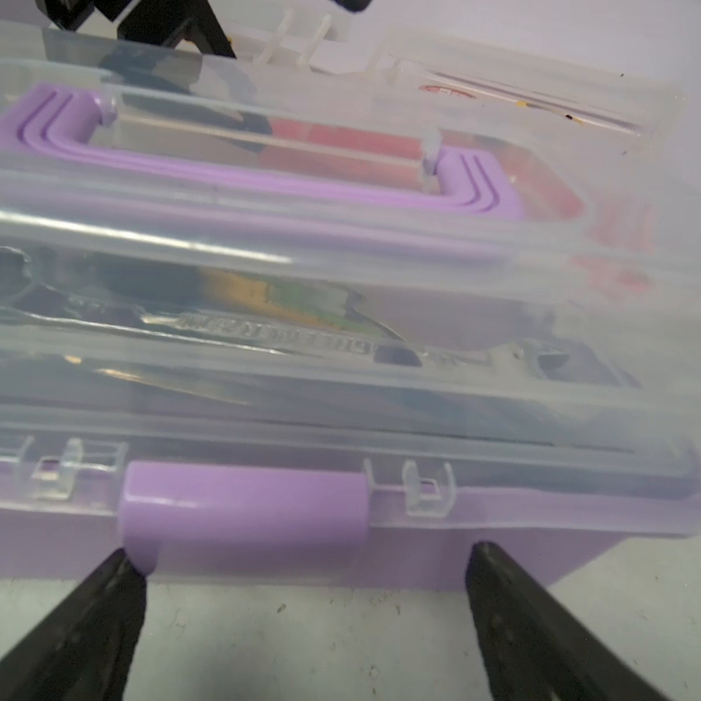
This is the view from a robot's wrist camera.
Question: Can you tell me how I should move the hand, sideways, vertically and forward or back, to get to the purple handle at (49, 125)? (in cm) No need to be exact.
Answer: Left: 6 centimeters, up: 9 centimeters, forward: 4 centimeters.

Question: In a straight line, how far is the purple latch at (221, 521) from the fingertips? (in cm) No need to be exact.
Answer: ~3 centimeters.

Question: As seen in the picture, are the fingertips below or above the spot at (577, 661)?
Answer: Above.

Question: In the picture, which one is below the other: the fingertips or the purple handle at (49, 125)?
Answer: The fingertips.

